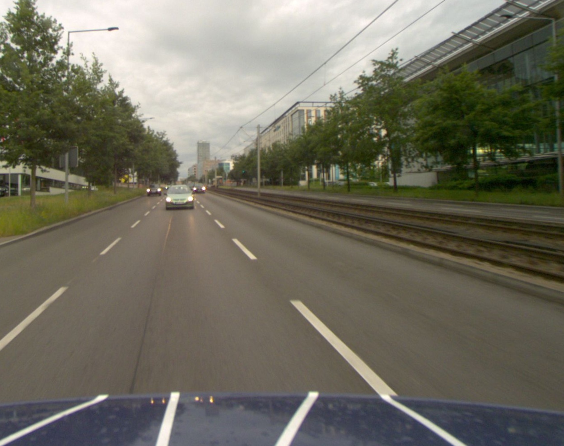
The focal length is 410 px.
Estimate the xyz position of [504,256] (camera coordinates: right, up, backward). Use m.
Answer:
(4.44, -0.64, -10.33)

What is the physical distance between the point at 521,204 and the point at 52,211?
28109mm

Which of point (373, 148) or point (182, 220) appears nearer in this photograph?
point (182, 220)

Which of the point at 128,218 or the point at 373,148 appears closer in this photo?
the point at 128,218

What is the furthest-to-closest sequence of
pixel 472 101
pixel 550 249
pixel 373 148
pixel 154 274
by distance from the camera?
pixel 373 148 → pixel 472 101 → pixel 550 249 → pixel 154 274

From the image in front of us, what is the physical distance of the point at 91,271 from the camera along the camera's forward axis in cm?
756

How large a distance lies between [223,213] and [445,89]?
2290 centimetres

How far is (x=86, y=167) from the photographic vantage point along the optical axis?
28.8 metres

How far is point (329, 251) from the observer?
399 inches

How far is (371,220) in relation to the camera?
18.1 metres

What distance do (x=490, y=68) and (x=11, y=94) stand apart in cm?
5319

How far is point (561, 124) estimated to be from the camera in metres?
26.4

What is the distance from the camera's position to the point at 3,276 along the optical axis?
22.9 feet

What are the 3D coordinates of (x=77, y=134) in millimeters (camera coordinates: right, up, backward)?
(-9391, 4021, -16872)

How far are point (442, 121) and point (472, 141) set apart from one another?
3588 millimetres

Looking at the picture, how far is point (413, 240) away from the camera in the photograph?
12897mm

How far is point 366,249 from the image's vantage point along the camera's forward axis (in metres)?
10.4

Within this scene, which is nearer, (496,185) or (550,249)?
(550,249)

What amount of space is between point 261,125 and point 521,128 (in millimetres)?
20777

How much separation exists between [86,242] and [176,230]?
360 cm

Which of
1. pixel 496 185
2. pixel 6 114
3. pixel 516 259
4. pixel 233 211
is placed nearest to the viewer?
pixel 516 259

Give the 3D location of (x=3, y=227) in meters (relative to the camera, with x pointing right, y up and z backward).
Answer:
(-9.55, -0.25, -12.25)

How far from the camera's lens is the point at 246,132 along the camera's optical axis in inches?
1655
